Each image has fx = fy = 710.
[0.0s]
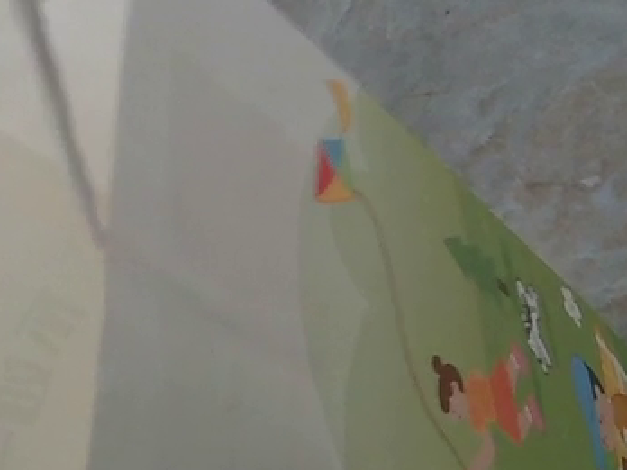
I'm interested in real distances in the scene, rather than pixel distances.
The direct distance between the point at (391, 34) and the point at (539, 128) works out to 5.4 inches.
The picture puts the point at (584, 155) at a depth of 14.2 inches.
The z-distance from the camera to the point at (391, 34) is 18.7 inches.
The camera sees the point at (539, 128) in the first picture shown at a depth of 15.0 inches.
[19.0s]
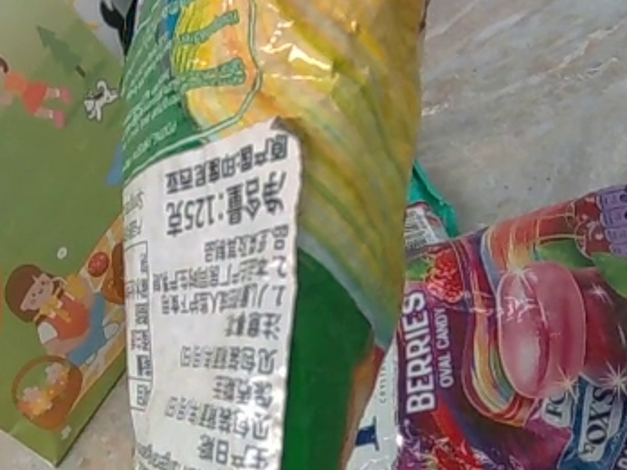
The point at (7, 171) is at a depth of 13.6 inches.
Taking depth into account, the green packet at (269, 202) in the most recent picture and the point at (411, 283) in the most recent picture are 9.5 inches apart.
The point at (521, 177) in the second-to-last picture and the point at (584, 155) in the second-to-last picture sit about 1.2 inches from each other.
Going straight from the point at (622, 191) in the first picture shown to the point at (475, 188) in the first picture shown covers 2.8 inches.
